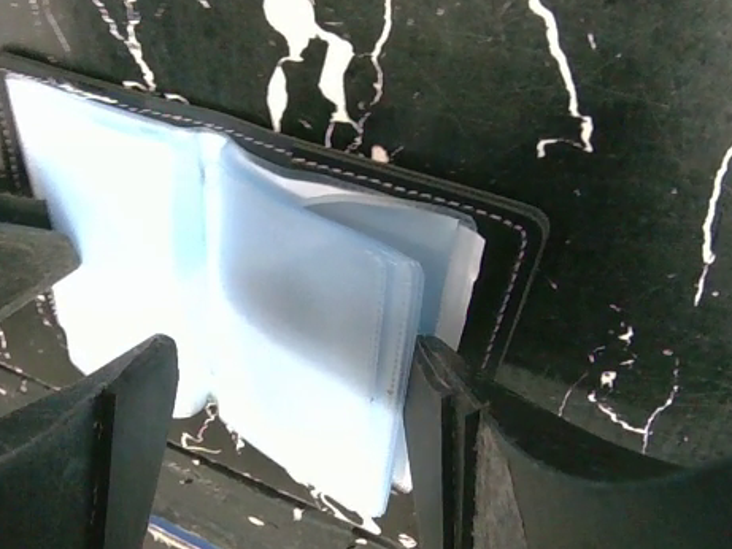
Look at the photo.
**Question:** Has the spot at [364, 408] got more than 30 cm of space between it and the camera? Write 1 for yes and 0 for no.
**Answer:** 0

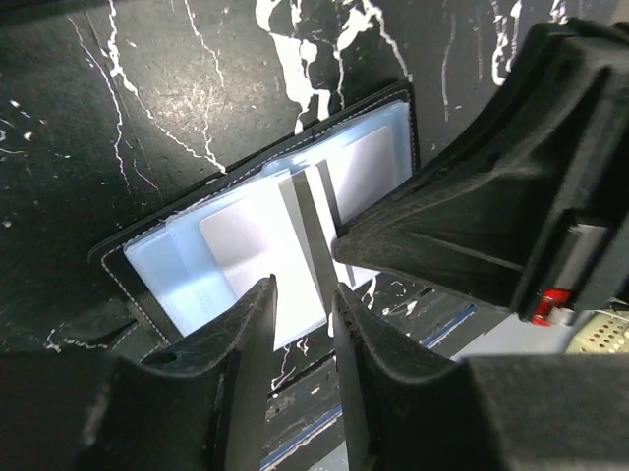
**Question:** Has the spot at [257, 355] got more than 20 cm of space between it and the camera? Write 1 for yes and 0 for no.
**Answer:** 0

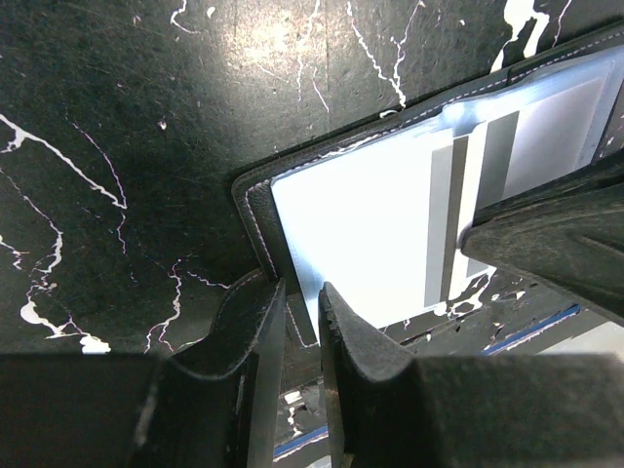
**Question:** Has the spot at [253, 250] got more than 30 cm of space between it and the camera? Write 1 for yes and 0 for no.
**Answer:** 0

